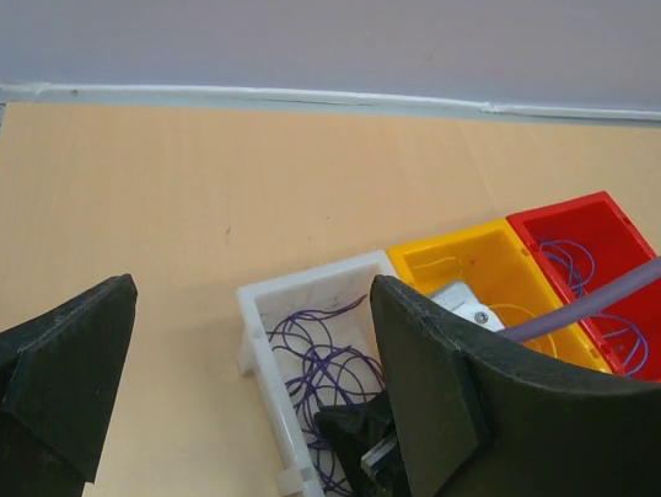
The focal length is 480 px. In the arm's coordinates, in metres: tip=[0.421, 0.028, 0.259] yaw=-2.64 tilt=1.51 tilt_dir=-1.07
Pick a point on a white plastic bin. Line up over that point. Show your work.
White plastic bin: pixel (329, 287)
Where the gripper would land: (216, 449)
Error right in the picture ≈ 0.077 m
Error up in the picture ≈ 0.106 m
Picture right, in the arm's axes = (cos(yaw), sin(yaw)) = (cos(-2.64), sin(-2.64)) = (-0.877, -0.481)
Picture up, in the arm's axes = (-sin(yaw), cos(yaw)) = (0.481, -0.877)
Move = error right × picture right + error up × picture up = 0.077 × (-0.877, -0.481) + 0.106 × (0.481, -0.877) = (-0.017, -0.130) m
New position = tip + move = (0.421, 0.028) + (-0.017, -0.130) = (0.404, -0.102) m
Length of the move = √((-0.017)² + (-0.130)²) = 0.131 m
Lined up to begin with (within 0.02 m)? 0.131 ≥ 0.02, so no
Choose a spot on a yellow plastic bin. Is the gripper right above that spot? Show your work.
Yellow plastic bin: pixel (487, 256)
Where the gripper would land: (216, 449)
Error right in the picture ≈ 0.226 m
Error up in the picture ≈ 0.154 m
Picture right, in the arm's axes = (cos(yaw), sin(yaw)) = (cos(-2.64), sin(-2.64)) = (-0.877, -0.481)
Picture up, in the arm's axes = (-sin(yaw), cos(yaw)) = (0.481, -0.877)
Move = error right × picture right + error up × picture up = 0.226 × (-0.877, -0.481) + 0.154 × (0.481, -0.877) = (-0.124, -0.244) m
New position = tip + move = (0.421, 0.028) + (-0.124, -0.244) = (0.297, -0.216) m
Length of the move = √((-0.124)² + (-0.244)²) = 0.274 m
Lined up (within 0.02 m)? 0.274 ≥ 0.02, so no
